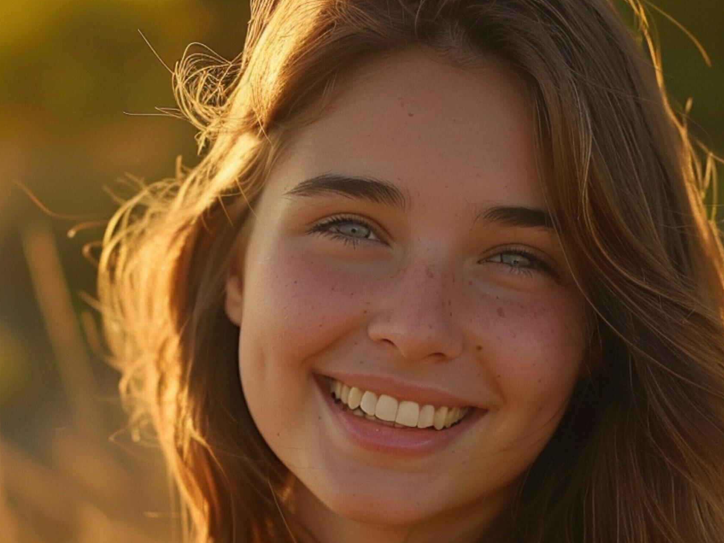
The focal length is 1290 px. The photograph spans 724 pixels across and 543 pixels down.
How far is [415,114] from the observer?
196 cm

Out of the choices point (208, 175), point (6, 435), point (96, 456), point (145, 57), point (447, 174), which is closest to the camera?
point (447, 174)

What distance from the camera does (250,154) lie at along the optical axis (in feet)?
7.29

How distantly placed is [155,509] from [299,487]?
165 centimetres

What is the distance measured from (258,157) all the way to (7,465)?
187cm

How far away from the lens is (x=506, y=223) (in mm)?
1914

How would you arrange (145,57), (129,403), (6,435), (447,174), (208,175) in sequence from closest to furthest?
(447,174) < (208,175) < (129,403) < (6,435) < (145,57)

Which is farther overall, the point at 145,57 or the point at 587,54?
the point at 145,57

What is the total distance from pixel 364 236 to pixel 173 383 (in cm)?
66

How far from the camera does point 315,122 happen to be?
6.80ft

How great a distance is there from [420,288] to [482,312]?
0.10 m

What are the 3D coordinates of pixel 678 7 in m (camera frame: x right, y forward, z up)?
(1.80, 7.62, 1.50)

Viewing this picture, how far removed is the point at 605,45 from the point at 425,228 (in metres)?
0.43

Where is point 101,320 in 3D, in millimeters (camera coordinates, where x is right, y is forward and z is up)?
(-1649, 8055, -306)

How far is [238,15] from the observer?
806 cm

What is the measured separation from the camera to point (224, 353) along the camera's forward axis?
2389 mm

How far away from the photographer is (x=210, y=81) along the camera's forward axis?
7.96 feet

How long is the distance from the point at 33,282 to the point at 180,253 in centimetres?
585

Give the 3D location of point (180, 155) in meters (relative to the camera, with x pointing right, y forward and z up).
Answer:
(-0.32, 2.27, 0.20)

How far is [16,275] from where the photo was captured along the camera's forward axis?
811 centimetres

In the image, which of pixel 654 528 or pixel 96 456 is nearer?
pixel 654 528

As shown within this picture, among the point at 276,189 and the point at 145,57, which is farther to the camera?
the point at 145,57

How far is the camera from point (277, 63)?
214 cm
